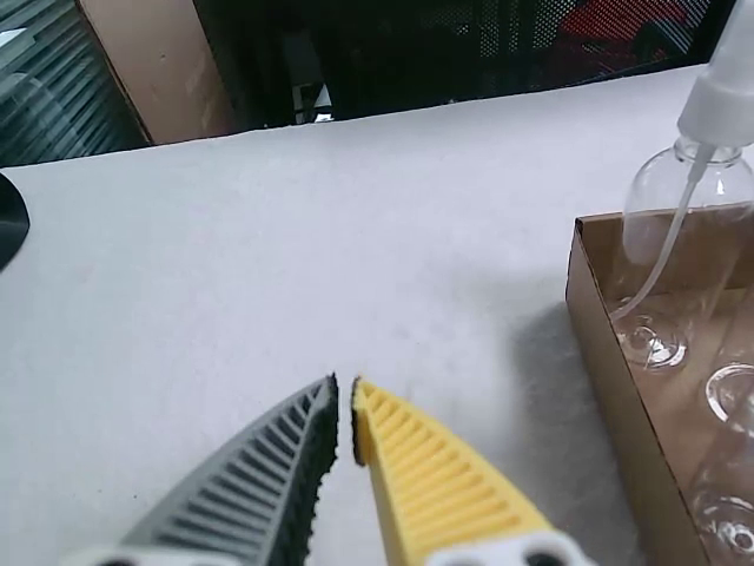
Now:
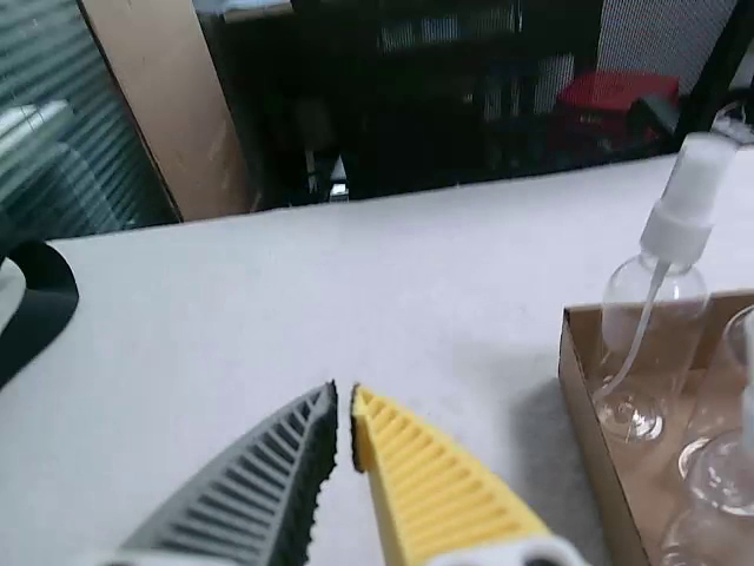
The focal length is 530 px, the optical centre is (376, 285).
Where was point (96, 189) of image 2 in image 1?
[64, 122]
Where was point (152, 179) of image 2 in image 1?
[125, 114]
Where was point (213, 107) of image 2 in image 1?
[190, 36]
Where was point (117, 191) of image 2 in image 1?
[88, 125]
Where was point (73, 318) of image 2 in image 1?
[24, 245]
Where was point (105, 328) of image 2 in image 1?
[59, 254]
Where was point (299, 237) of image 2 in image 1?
[276, 157]
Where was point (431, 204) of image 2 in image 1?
[424, 121]
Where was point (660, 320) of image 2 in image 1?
[693, 224]
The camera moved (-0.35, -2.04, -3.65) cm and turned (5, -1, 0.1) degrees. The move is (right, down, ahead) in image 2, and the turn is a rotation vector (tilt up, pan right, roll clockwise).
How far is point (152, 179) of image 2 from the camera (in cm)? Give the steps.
Match in image 1: (125, 114)
Lens distortion: small
With the camera's turn undone = (125, 114) rotated by (-5, 1, -0.1) degrees = (142, 165)
Parallax in y = 165 - 179 = -14 px
Pixels from centre = 165 - 285 = -120 px
Depth = (focal length * move down - pixels from centre * move ahead) / parallax = (530 * (-2.04) - (-120) * (-3.65)) / (-14) = (-1081.2 - 438) / (-14) = -1519.2 / (-14) = 108.5 cm
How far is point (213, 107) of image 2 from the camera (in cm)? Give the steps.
Match in image 1: (190, 36)
Lens distortion: small
With the camera's turn undone = (190, 36) rotated by (-5, 1, -0.1) degrees = (206, 92)
Parallax in y = 92 - 107 = -15 px
Pixels from centre = 92 - 285 = -193 px
Depth = (focal length * move down - pixels from centre * move ahead) / parallax = (530 * (-2.04) - (-193) * (-3.65)) / (-15) = (-1081.2 - 704.45) / (-15) = -1785.65 / (-15) = 119.0 cm
